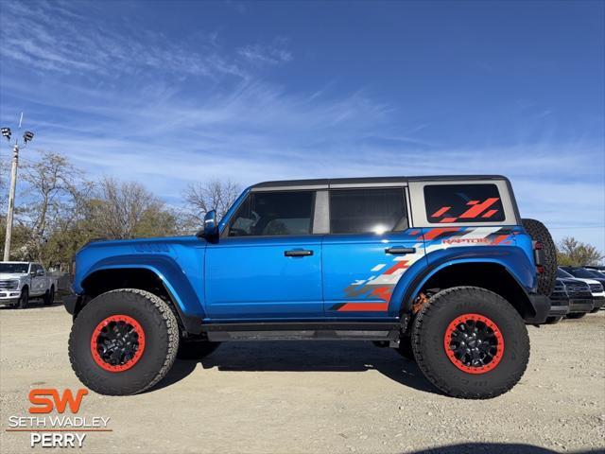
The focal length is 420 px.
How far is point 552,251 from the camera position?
14.0ft

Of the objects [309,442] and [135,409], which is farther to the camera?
[135,409]

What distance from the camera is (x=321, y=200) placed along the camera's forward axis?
4.38 metres

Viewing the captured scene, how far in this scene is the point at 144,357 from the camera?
398 cm

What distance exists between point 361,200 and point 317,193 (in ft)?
1.52

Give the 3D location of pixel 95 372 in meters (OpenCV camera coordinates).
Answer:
(-1.95, 1.37, 3.99)

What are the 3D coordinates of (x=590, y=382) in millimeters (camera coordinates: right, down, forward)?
(3004, 1623, 4418)

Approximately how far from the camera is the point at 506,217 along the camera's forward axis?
414cm

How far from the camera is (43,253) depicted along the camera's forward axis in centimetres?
3256

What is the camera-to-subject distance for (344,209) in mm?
4348

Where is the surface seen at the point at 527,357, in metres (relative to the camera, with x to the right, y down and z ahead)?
(2.01, 1.17, 3.79)

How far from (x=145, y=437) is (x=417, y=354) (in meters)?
2.37

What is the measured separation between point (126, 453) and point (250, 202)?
251 centimetres

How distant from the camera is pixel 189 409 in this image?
3.61 m

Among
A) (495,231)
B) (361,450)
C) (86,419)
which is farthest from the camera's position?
(495,231)

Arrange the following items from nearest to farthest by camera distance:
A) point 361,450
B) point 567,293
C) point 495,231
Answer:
point 361,450 → point 495,231 → point 567,293

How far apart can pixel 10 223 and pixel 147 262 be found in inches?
917

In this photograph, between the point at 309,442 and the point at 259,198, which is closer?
the point at 309,442

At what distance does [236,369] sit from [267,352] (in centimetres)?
108

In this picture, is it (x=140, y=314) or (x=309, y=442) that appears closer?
(x=309, y=442)

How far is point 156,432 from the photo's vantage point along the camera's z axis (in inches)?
123

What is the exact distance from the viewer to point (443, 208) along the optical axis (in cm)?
423

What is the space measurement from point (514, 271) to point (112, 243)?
396cm
